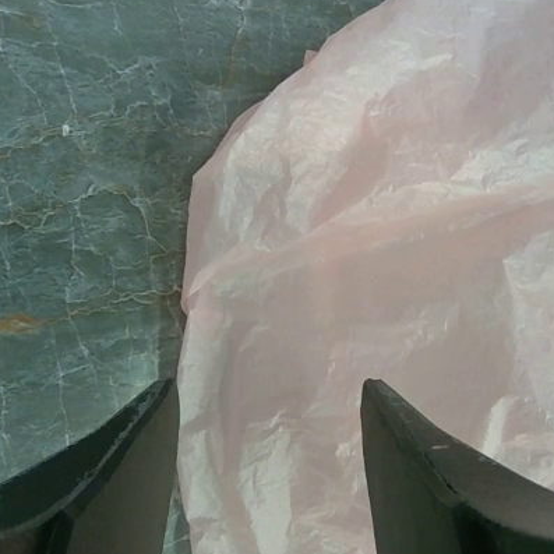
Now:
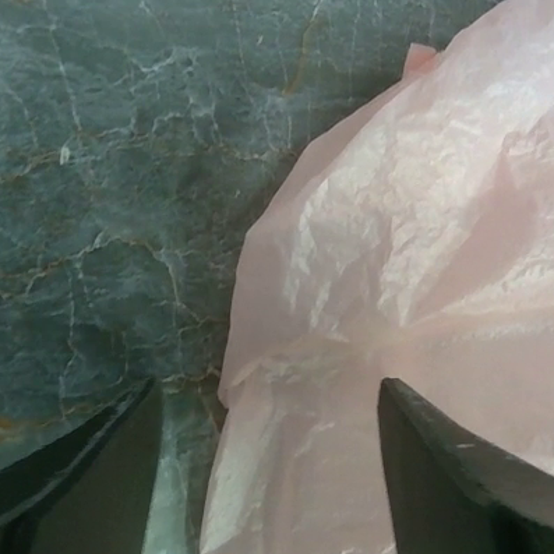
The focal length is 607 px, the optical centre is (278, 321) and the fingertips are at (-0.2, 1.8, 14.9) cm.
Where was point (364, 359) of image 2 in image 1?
[284, 268]
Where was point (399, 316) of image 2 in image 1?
[302, 226]
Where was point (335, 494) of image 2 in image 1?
[271, 374]
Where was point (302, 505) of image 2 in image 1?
[247, 384]
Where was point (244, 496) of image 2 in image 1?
[205, 383]
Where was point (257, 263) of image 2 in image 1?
[201, 196]
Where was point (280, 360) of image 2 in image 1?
[225, 274]
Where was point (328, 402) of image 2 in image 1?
[261, 309]
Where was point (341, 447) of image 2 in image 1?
[274, 339]
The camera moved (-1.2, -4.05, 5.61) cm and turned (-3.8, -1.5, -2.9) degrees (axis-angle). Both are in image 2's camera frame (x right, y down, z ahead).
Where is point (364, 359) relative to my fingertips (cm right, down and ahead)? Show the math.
Same point in image 1: (284, 268)
Lens distortion: small
Corrected for the turn = (284, 268) rotated by (3.8, 1.5, 2.9) degrees = (304, 228)
Shift in y = 228 - 359 = -131 px
Pixels from centre = 228 - 321 = -93 px
Depth = (focal length × move down - pixels from centre × move ahead) / shift = (607 × (-4.05) - (-93) × 5.61) / (-131) = (-2458.35 - (-521.73)) / (-131) = -1936.62 / (-131) = 14.8 cm
Right of the camera = (x - centre x) × depth / focal length = (364 - 278) × 14.8 / 607 = 2.1 cm
Down from the camera = (y - centre y) × depth / focal length = (359 - 321) × 14.8 / 607 = 0.9 cm
From the fingertips = (right, down, depth) - fingertips = (2.1, 0.9, 14.8) - (-0.2, 1.8, 14.9) = (2.3, -0.9, -0.1) cm
Between the fingers? maybe
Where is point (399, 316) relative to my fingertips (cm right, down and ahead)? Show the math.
Same point in image 1: (302, 226)
Lens distortion: small
Corrected for the turn = (302, 226) rotated by (3.8, 1.5, 2.9) degrees = (324, 186)
Shift in y = 186 - 316 = -130 px
Pixels from centre = 186 - 321 = -135 px
Depth = (focal length × move down - pixels from centre × move ahead) / shift = (607 × (-4.05) - (-135) × 5.61) / (-130) = (-2458.35 - (-757.35)) / (-130) = -1701 / (-130) = 13.1 cm
Right of the camera = (x - centre x) × depth / focal length = (399 - 278) × 13.1 / 607 = 2.6 cm
Down from the camera = (y - centre y) × depth / focal length = (316 - 321) × 13.1 / 607 = -0.1 cm
From the fingertips = (right, down, depth) - fingertips = (2.6, -0.1, 13.1) - (-0.2, 1.8, 14.9) = (2.8, -1.9, -1.8) cm
Between the fingers? no
